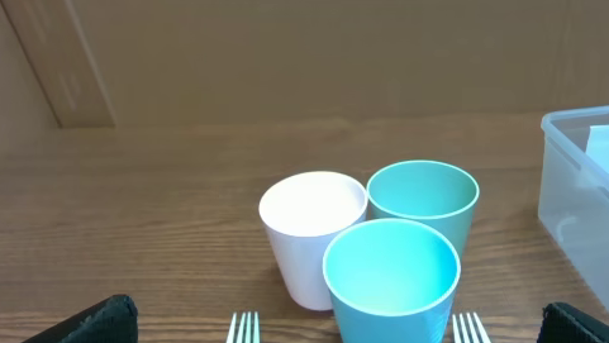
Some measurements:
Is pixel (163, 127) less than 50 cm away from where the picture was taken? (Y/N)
N
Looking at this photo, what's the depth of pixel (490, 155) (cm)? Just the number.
47.3
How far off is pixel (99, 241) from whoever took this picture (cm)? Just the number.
42.1
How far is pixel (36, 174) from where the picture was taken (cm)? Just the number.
57.1
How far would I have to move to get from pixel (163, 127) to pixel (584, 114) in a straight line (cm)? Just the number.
57.2
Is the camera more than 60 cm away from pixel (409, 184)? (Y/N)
N
